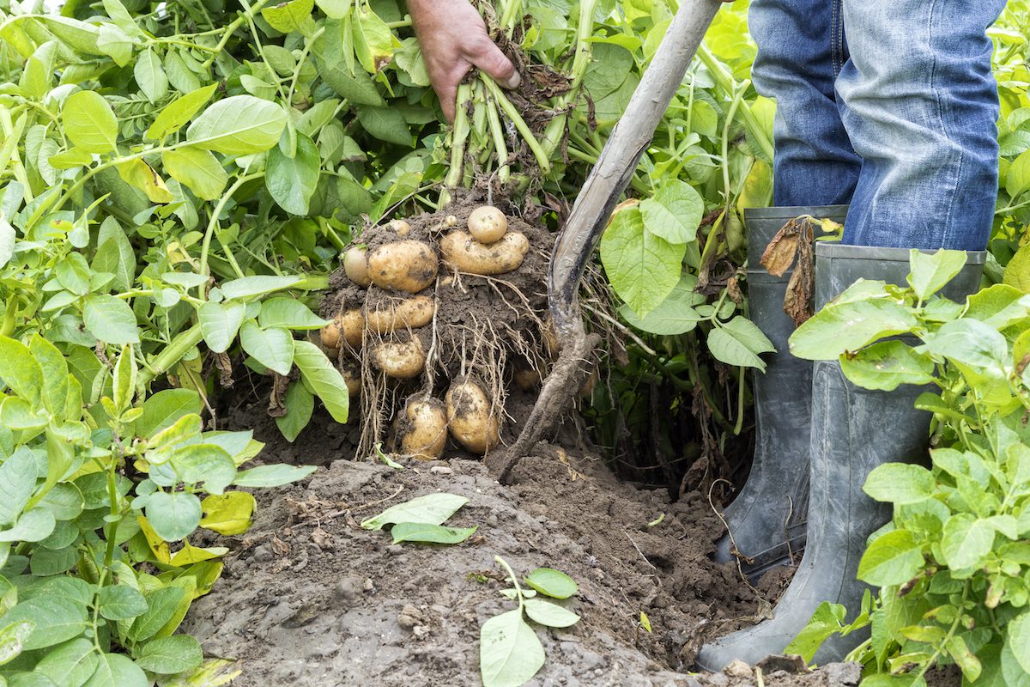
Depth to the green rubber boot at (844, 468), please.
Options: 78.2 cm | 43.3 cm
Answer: 78.2 cm
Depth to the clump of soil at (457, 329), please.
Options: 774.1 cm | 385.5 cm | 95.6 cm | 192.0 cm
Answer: 95.6 cm
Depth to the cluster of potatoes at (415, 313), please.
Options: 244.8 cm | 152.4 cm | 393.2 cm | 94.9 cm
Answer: 94.9 cm
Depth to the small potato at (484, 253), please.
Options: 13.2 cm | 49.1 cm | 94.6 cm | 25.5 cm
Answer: 94.6 cm
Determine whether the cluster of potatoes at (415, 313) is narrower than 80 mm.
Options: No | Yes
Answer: No
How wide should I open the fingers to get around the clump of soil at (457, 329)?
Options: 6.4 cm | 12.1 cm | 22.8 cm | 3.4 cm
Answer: 22.8 cm
